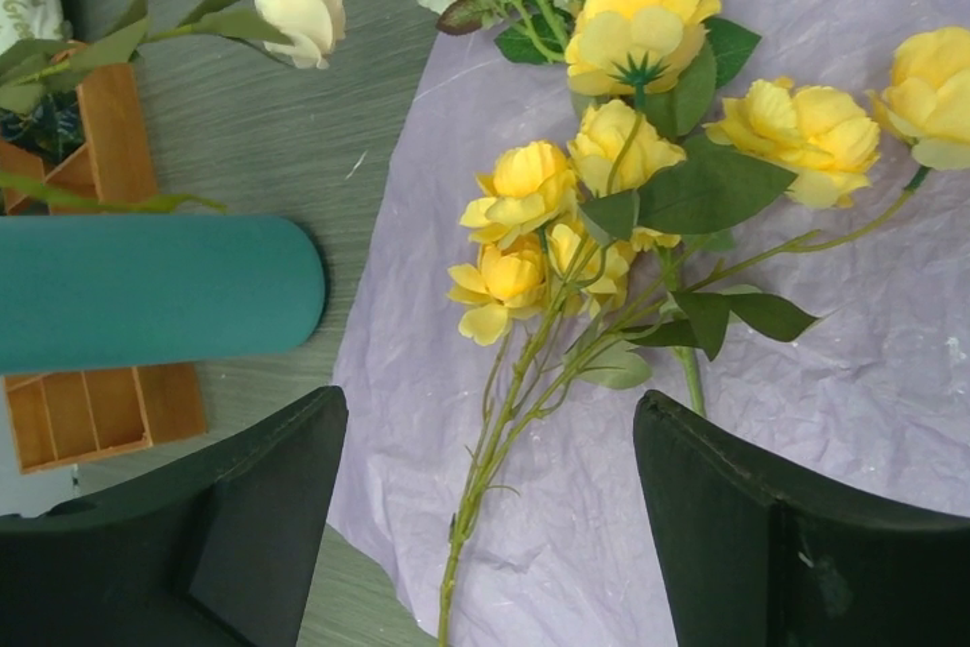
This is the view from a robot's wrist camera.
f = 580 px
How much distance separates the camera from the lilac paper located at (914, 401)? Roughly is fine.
The depth is 9 inches.
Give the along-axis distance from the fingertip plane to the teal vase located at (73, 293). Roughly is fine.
Close to 4 inches.
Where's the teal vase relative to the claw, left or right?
Looks like left.
